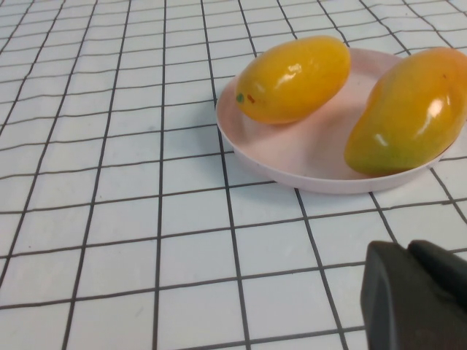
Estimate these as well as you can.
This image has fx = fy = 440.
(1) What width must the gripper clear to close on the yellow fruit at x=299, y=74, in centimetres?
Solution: About 5.7 cm, judging by the image.
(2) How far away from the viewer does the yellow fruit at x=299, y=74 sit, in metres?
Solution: 0.318 m or so.
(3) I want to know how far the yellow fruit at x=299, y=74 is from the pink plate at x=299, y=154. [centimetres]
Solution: approx 5.9 cm
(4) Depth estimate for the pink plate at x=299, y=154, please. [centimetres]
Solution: About 33.4 cm.
